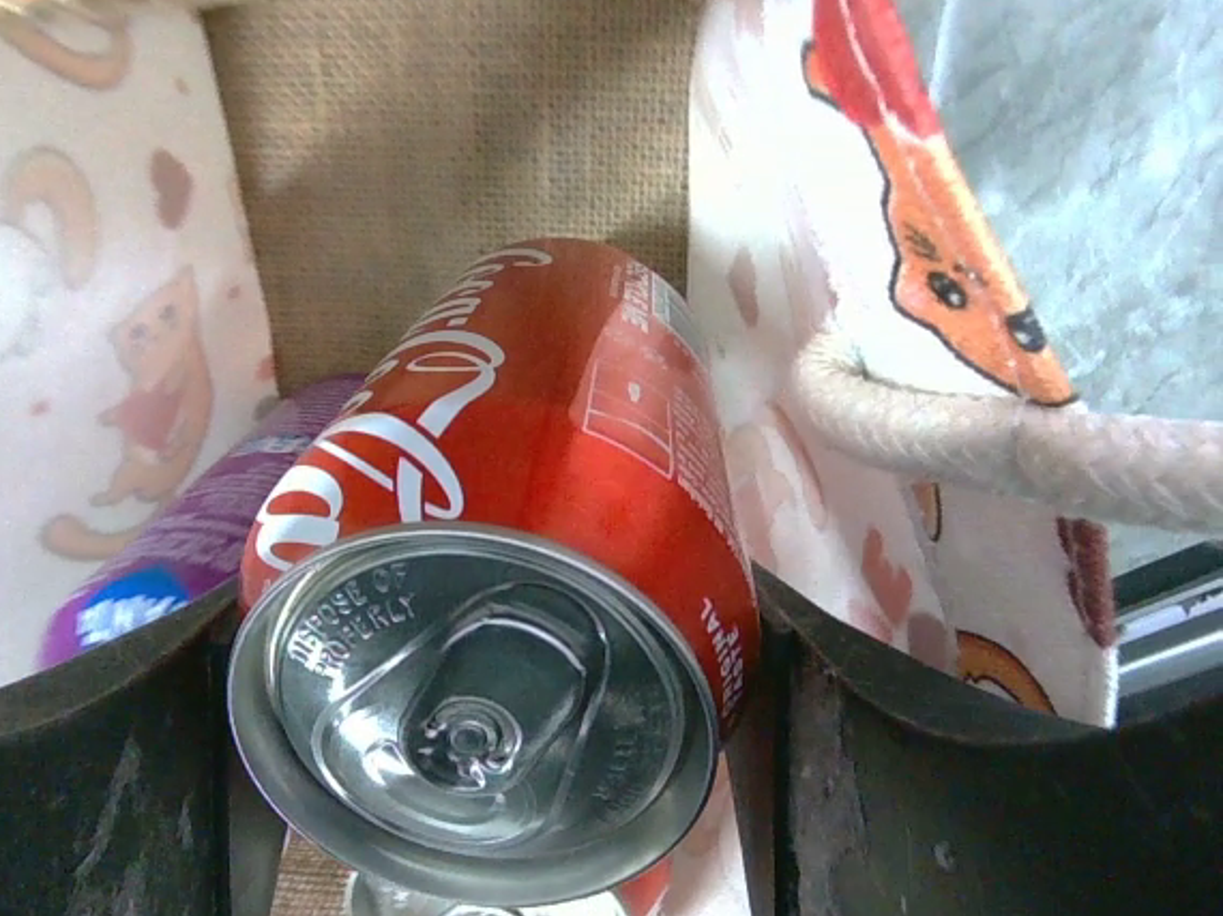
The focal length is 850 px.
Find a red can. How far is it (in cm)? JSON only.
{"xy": [505, 543], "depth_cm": 9.0}
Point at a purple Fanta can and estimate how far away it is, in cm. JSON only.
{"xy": [189, 545], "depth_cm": 14.7}
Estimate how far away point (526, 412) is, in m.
0.11
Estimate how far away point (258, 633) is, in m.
0.10
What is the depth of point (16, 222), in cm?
14.1
